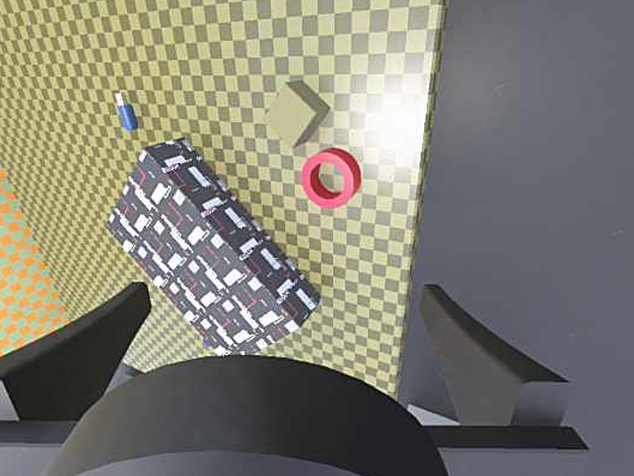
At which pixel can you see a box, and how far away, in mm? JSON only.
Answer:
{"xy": [209, 252], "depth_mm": 349}

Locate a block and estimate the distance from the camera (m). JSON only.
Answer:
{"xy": [296, 113], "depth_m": 0.272}

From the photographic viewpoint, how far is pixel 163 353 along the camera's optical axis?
59.2 cm

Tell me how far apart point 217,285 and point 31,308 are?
589mm

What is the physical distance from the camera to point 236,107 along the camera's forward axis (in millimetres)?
327

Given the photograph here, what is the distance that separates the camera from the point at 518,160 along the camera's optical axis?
3.252 feet

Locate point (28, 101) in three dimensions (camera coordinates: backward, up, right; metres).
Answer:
(-0.461, 0.181, -0.384)

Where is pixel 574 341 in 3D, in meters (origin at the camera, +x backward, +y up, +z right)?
(-1.134, -0.327, 0.814)

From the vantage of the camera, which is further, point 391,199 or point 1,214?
point 1,214

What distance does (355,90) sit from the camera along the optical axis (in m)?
0.275

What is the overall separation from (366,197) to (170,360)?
473mm

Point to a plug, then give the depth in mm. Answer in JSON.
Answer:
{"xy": [126, 113], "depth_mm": 376}

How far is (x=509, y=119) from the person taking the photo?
960 millimetres

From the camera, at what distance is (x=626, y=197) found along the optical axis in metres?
0.923

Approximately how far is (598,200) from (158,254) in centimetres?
108.4

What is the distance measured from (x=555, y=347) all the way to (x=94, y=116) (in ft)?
4.533

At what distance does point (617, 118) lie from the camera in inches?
34.10

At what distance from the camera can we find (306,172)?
302 mm

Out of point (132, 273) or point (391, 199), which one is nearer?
point (391, 199)
